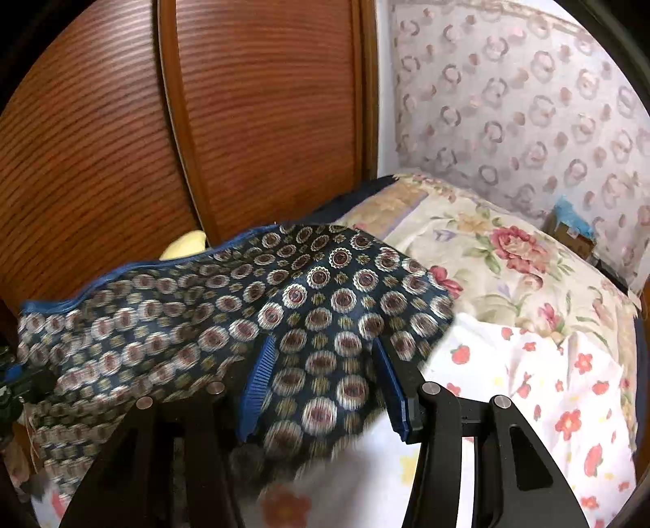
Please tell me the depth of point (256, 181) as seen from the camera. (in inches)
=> 29.7
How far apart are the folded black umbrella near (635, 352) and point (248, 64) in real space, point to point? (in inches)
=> No folded black umbrella visible
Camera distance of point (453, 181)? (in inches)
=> 50.4
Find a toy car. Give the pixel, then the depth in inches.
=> Toy car not found
